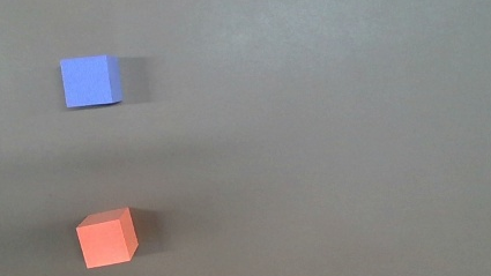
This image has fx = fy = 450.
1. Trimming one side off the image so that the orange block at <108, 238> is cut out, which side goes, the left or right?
left
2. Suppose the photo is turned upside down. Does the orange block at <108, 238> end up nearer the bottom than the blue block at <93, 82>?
no
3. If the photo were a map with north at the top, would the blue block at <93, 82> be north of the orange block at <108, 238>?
yes
